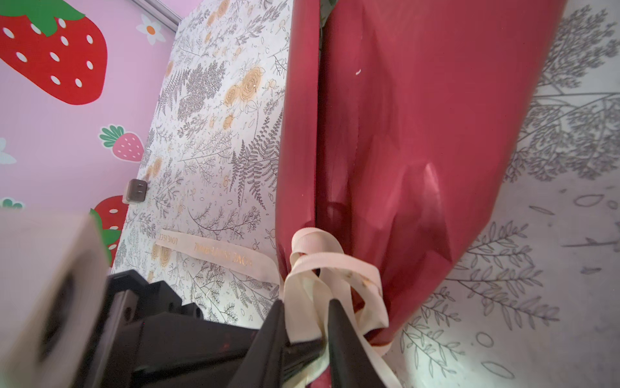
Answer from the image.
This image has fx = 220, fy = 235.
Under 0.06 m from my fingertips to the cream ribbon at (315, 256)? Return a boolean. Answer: true
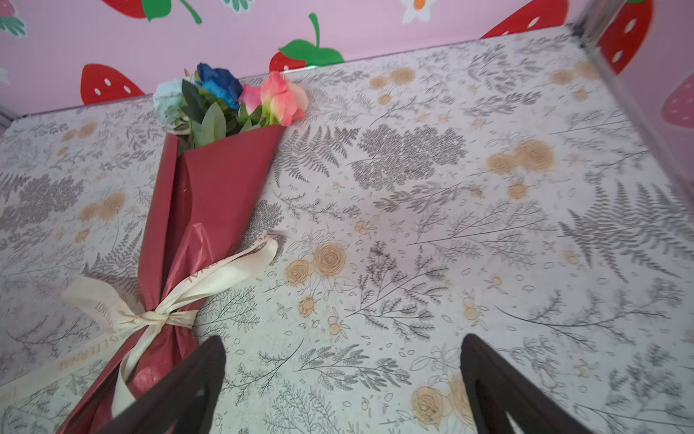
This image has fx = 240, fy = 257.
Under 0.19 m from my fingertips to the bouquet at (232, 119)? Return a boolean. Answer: false
